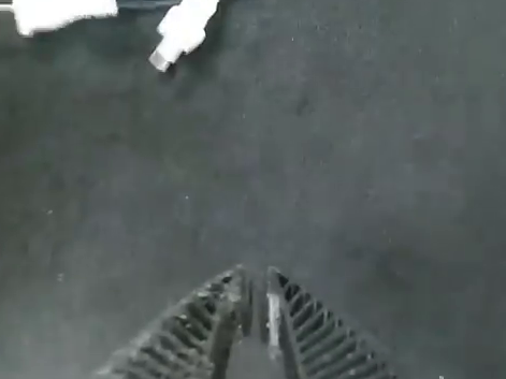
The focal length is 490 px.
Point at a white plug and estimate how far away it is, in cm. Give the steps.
Location: (182, 27)
Edge pixels: (175, 6), (204, 26)
Apparent size = sqrt((204 - 175)^2 + (26 - 6)^2) = 35 px
True size: about 1.4 cm
Distance = focal length * true size / apparent size = 490 * 1.4 / 35 = 19.6 cm
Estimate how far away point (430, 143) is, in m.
0.242
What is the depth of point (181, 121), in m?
0.216
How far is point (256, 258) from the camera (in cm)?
22.2
